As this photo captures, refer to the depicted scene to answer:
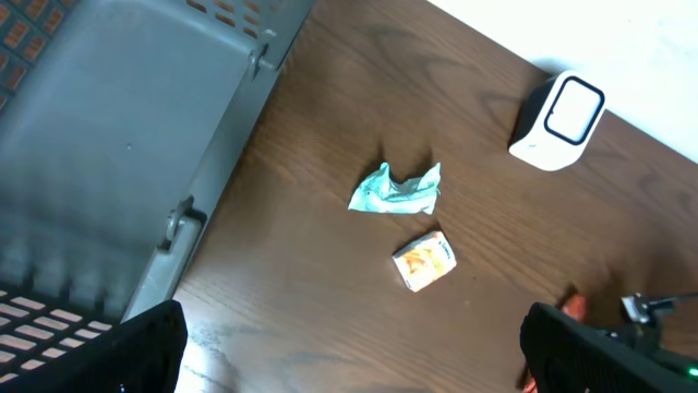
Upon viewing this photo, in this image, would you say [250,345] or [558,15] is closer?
[250,345]

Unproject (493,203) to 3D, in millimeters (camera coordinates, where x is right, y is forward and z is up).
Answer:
(217, 537, -10)

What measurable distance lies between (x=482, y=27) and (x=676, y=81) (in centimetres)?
28.6

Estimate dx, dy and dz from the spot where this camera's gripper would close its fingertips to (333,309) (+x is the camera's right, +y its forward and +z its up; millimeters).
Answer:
(-22, 368, -113)

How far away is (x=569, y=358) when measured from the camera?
2.99 inches

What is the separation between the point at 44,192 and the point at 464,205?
0.520 meters

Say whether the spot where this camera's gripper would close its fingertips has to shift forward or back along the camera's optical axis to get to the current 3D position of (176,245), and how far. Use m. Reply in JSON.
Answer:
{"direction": "forward", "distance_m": 0.148}

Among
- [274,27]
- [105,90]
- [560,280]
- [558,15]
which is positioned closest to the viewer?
[274,27]

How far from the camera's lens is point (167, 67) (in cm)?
42.0

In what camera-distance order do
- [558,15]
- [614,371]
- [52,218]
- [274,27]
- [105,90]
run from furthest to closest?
[558,15], [105,90], [52,218], [274,27], [614,371]

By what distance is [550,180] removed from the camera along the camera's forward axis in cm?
56.5

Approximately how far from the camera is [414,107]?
526 millimetres

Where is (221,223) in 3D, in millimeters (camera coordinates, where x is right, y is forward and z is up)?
(-161, 443, -33)

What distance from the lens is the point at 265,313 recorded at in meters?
0.443

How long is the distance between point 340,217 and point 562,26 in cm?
41.4

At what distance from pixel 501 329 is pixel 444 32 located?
45.9 centimetres

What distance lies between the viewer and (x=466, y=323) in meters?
0.503

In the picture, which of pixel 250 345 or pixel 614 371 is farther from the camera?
pixel 250 345

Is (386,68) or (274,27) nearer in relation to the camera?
(274,27)

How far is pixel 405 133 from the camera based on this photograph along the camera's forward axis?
1.696ft

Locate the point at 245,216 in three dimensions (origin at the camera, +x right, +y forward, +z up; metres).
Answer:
(-0.134, 0.452, -0.025)

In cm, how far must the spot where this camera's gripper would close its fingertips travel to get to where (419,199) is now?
37.7

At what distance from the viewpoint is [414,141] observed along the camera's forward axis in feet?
1.703

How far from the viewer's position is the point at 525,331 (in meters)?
0.095

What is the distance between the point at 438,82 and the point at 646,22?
0.263 meters

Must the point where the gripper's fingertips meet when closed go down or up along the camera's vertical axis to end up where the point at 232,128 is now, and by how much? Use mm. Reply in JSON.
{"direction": "up", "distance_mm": 88}

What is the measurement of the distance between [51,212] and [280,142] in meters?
0.263
